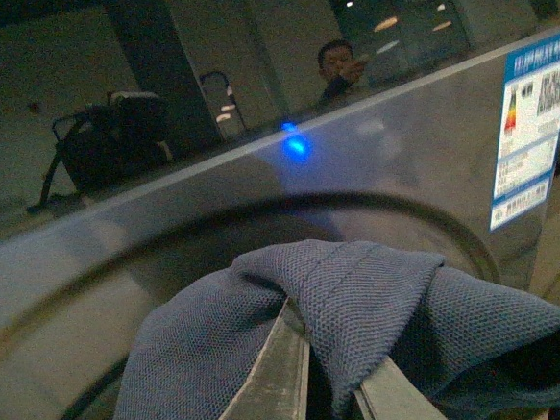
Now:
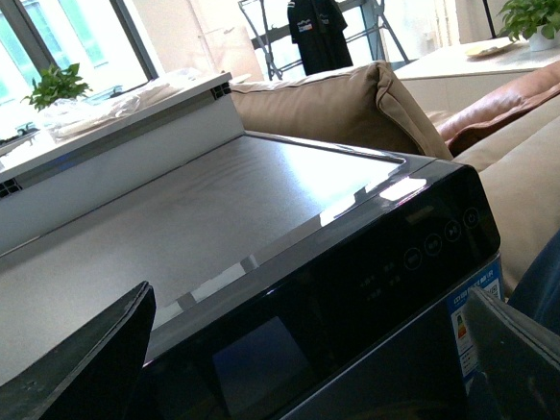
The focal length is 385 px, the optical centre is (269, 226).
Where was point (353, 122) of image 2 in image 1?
out of view
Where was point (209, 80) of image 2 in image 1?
out of view
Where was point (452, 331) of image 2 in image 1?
[501, 113]
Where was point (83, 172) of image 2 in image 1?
out of view
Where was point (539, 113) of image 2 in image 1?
out of view
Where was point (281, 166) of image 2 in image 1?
out of view
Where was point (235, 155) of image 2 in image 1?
out of view
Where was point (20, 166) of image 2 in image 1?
out of view
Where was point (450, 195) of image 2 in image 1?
out of view
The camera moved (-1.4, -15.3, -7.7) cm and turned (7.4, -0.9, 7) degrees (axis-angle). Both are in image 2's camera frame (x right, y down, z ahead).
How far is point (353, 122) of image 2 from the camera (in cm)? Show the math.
Same point in image 1: out of view, so can't triangulate
Estimated depth ≈ 66.9 cm
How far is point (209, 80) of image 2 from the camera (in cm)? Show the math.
Same point in image 1: out of view, so can't triangulate
Estimated depth ≈ 68.9 cm
